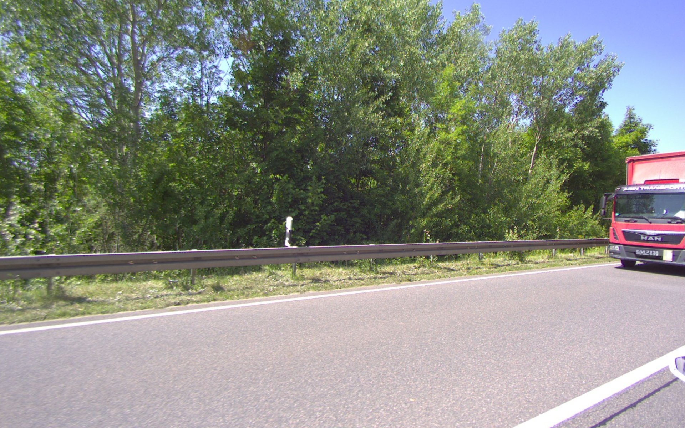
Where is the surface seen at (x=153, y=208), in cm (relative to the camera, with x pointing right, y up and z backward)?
(-472, 20, -864)

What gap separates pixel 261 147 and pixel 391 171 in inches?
220

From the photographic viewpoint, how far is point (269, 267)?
7313 millimetres

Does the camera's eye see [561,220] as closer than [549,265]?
No

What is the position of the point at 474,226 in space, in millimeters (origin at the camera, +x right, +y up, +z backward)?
(5414, -413, -14729)

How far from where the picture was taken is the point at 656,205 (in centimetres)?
1183

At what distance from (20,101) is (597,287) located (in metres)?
18.5

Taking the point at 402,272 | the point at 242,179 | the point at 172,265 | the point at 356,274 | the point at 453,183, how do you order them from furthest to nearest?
1. the point at 453,183
2. the point at 242,179
3. the point at 402,272
4. the point at 356,274
5. the point at 172,265

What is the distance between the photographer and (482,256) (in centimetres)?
1151

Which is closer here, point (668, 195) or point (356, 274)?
point (356, 274)

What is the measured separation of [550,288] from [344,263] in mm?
5024

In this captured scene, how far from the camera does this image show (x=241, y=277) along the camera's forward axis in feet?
22.8

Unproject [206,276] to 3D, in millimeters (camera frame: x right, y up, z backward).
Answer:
(-2782, -1158, -7038)

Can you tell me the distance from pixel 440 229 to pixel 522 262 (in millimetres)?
3228

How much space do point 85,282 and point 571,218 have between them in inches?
888

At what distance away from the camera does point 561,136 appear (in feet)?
67.2

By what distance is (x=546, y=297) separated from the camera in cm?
643

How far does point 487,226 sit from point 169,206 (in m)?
12.1

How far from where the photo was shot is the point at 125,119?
9059 mm

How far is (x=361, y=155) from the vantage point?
45.0 ft

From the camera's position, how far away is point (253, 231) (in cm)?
1047

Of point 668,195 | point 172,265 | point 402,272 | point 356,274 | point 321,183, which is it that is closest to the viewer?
point 172,265

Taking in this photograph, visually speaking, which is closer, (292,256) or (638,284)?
(292,256)
